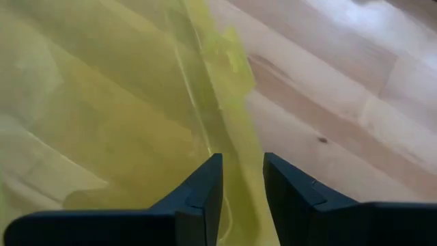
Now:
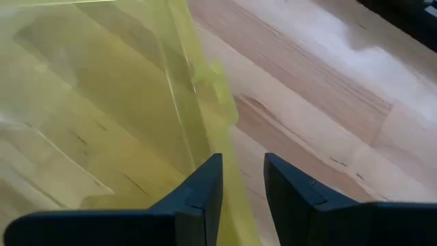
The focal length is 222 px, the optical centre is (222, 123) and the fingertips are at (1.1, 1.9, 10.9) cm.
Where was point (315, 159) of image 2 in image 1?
[325, 112]
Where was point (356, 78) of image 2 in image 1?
[361, 32]
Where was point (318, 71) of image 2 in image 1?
[324, 27]
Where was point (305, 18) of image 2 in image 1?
out of view
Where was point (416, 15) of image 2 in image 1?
out of view
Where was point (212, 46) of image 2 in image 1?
[219, 7]
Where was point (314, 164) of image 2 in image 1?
[325, 117]
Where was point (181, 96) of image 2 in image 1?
[189, 59]
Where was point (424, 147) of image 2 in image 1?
[431, 95]
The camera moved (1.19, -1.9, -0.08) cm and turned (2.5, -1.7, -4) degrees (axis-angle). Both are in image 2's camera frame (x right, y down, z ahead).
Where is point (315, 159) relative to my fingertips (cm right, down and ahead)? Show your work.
Same point in image 1: (325, 112)
Lens distortion: small
Without the rotation = (325, 112) rotated by (-2.5, 1.7, 4) degrees = (333, 129)
Shift in y = 129 - 159 = -30 px
Pixels from centre = 129 - 123 = 6 px
Depth = (focal length * move down - pixels from centre * move ahead) / shift = (222 * (-1.9) - 6 * (-0.08)) / (-30) = (-421.8 - (-0.48)) / (-30) = -421.32 / (-30) = 14.0 cm
Right of the camera = (x - centre x) * depth / focal length = (315 - 222) * 14.0 / 222 = 5.9 cm
Down from the camera = (y - centre y) * depth / focal length = (159 - 123) * 14.0 / 222 = 2.3 cm
Offset = (right, down, depth) - fingertips = (5.9, 2.3, 14.0) - (1.1, 1.9, 10.9) = (4.8, 0.4, 3.1) cm
If I closed now, would that point be between the fingertips? no
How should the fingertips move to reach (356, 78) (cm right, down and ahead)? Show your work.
Same point in image 1: (361, 32)
Lens distortion: small
Without the rotation = (361, 32) rotated by (-2.5, 1.7, 4) degrees = (374, 52)
Shift in y = 52 - 78 = -26 px
Pixels from centre = 52 - 123 = -71 px
Depth = (focal length * move down - pixels from centre * move ahead) / shift = (222 * (-1.9) - (-71) * (-0.08)) / (-26) = (-421.8 - 5.68) / (-26) = -427.48 / (-26) = 16.4 cm
Right of the camera = (x - centre x) * depth / focal length = (356 - 222) * 16.4 / 222 = 9.9 cm
Down from the camera = (y - centre y) * depth / focal length = (78 - 123) * 16.4 / 222 = -3.3 cm
Offset = (right, down, depth) - fingertips = (9.9, -3.3, 16.4) - (1.1, 1.9, 10.9) = (8.8, -5.2, 5.5) cm
If I closed now, would that point be between the fingertips? no
